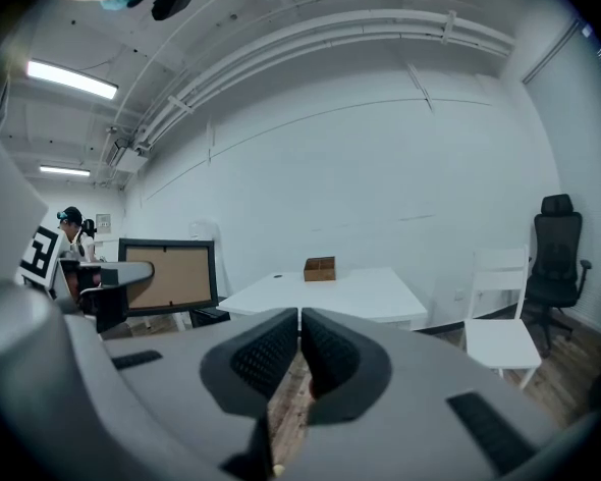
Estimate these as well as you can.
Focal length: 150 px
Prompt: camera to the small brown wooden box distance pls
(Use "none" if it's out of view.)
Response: 939 millimeters.

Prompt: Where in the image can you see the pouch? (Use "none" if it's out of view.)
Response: none

